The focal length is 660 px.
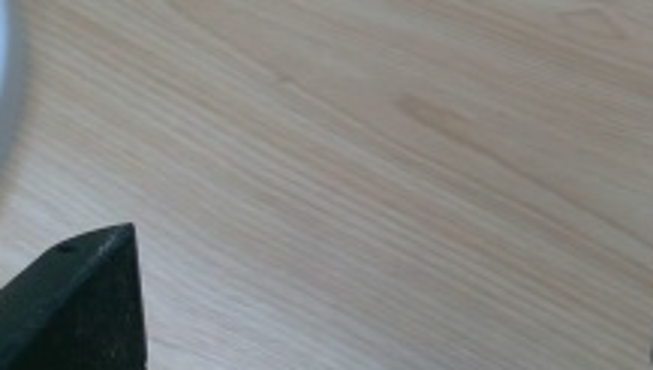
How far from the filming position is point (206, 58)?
0.20 meters

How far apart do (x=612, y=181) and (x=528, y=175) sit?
0.074ft

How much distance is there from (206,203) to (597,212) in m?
0.10

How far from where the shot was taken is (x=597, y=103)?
188mm

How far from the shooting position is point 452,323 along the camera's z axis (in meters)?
0.15

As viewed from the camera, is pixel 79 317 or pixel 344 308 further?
pixel 344 308

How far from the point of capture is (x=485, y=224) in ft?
0.55

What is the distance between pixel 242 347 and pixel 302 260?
0.03 m

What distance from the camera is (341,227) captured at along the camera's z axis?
0.556 feet

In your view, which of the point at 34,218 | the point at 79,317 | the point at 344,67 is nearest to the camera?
the point at 79,317

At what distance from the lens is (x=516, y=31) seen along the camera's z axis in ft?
0.67

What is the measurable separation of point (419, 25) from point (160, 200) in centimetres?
9.5

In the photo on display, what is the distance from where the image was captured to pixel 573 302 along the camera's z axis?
0.16m

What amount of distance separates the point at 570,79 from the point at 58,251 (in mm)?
156

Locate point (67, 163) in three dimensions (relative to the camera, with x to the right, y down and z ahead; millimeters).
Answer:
(-71, -6, 182)

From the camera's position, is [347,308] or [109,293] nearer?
[109,293]

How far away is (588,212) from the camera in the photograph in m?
0.17

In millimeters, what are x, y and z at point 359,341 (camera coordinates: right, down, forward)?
(8, 37, 154)

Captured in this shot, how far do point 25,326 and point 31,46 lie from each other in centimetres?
15.8

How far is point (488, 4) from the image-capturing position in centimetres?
20.9

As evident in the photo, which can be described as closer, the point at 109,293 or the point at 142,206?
the point at 109,293

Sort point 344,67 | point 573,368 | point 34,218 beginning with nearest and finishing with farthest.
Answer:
1. point 573,368
2. point 34,218
3. point 344,67

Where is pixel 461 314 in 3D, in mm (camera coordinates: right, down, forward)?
(33, 31, 156)
